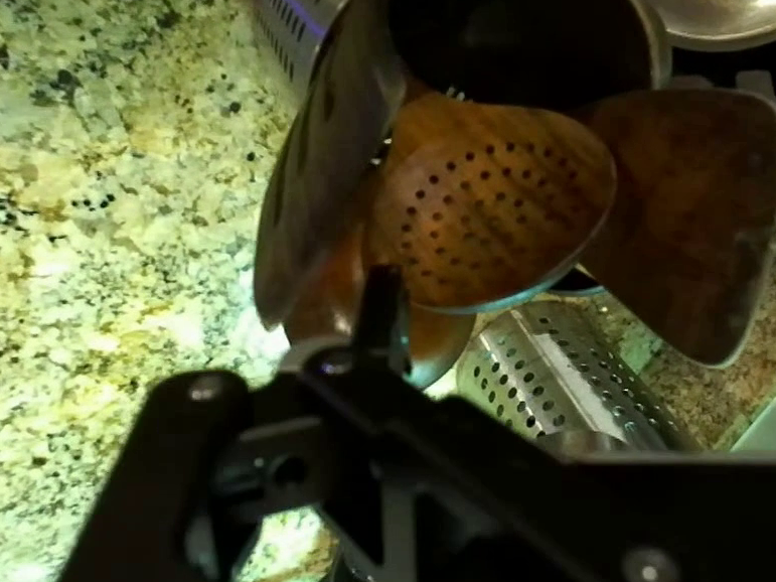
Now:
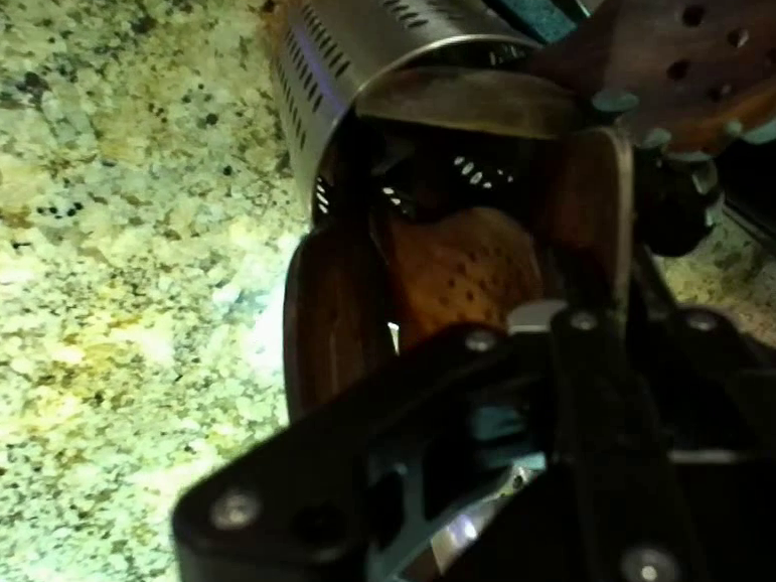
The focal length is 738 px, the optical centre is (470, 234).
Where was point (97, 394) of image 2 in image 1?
[132, 380]
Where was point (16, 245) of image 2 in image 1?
[52, 238]
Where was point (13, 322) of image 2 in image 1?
[51, 314]
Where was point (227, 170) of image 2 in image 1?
[251, 156]
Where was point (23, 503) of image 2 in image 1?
[64, 492]
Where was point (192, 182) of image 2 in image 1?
[218, 169]
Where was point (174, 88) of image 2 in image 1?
[198, 79]
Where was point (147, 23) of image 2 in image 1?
[172, 18]
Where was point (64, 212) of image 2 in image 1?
[97, 204]
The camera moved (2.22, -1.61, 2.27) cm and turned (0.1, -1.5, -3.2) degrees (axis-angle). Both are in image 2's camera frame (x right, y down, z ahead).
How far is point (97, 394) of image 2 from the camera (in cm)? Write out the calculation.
Same point in image 1: (132, 380)
Lens distortion: small
Without the rotation = (132, 380) rotated by (-0.1, 1.5, 3.2) degrees = (147, 361)
Shift in x = 147 - 97 = 50 px
Pixels from centre = 147 - 470 = -323 px
Depth = (focal length * move right - pixels from centre * move ahead) / shift = (738 * 2.22 - (-323) * 2.27) / 50 = (1638.36 - (-733.21)) / 50 = 2371.57 / 50 = 47.4 cm
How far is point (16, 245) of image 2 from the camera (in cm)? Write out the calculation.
Same point in image 1: (52, 238)
Lens distortion: small
Without the rotation = (52, 238) rotated by (-0.1, 1.5, 3.2) degrees = (78, 217)
Shift in x = 78 - 16 = 62 px
Pixels from centre = 78 - 470 = -392 px
Depth = (focal length * move right - pixels from centre * move ahead) / shift = (738 * 2.22 - (-392) * 2.27) / 62 = (1638.36 - (-889.84)) / 62 = 2528.2 / 62 = 40.8 cm
